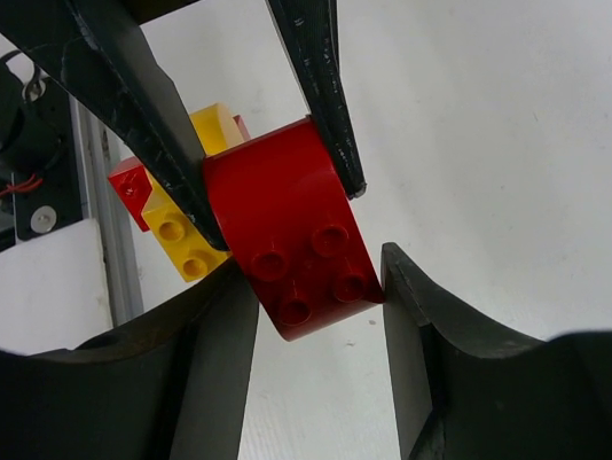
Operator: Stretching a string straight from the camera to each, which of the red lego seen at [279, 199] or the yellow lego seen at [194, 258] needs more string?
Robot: The yellow lego.
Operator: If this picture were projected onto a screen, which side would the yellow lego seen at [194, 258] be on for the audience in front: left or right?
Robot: Left.
